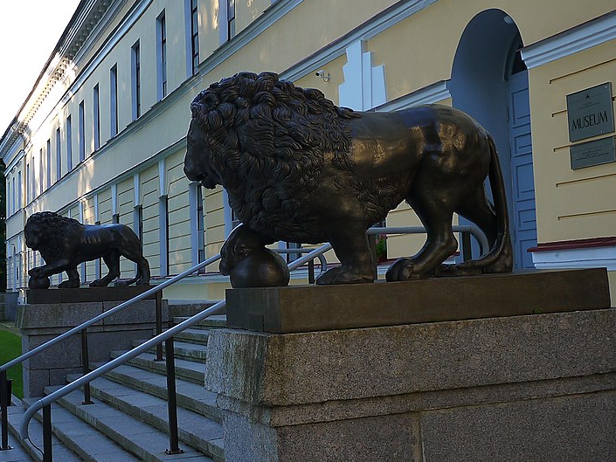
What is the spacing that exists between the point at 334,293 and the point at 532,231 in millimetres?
7295

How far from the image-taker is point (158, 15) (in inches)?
899

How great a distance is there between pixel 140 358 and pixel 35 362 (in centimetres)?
141

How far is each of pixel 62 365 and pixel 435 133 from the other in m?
7.91

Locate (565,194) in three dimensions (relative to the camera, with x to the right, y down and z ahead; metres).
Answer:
(2.45, -0.35, 8.28)

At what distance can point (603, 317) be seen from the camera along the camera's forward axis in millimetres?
3555

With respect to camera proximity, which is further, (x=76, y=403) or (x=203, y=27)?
(x=203, y=27)

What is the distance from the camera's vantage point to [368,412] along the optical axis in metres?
3.15

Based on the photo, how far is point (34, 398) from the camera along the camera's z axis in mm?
10114

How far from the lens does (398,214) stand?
11.2m

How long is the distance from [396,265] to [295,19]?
36.7ft

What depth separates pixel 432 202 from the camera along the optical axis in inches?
144

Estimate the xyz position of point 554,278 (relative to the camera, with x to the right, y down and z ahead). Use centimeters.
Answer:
(98, 19, 349)

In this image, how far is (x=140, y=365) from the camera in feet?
31.3

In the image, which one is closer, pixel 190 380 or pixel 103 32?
pixel 190 380

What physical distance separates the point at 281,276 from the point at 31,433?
20.0 ft

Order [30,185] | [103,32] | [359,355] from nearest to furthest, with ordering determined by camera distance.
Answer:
[359,355] < [103,32] < [30,185]

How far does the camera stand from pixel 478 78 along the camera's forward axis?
34.0 ft

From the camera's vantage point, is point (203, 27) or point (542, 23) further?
point (203, 27)

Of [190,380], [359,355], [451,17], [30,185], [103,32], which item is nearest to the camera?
[359,355]

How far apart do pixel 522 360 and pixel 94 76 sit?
29579 millimetres

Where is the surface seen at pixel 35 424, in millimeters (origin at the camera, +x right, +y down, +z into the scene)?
(-2783, 1968, 8916)

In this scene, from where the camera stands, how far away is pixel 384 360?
317 cm
